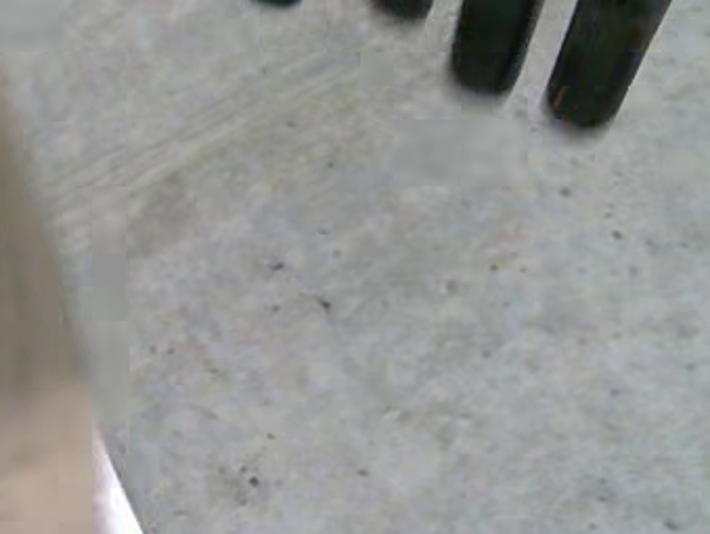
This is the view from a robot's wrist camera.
How far apart, point to point, are pixel (158, 252) and pixel (662, 63)?
A: 34 centimeters B: 9 centimeters C: 17 centimeters
A
dist pixel (419, 132) to pixel (235, 208)?
A: 13 centimeters B: 19 centimeters C: 9 centimeters D: 6 centimeters
A
What's the distance to pixel (662, 63) from the camera position?
A: 76 centimeters B: 53 centimeters
B
Is pixel (334, 386) less than 20 centimeters from the camera?
A: No B: Yes
A
How much distance lies between pixel (334, 386) and pixel (526, 405), point to point?
A: 6 centimeters B: 12 centimeters
B
What's the depth of pixel (158, 252) in this frame?
A: 103 centimeters B: 53 centimeters
B
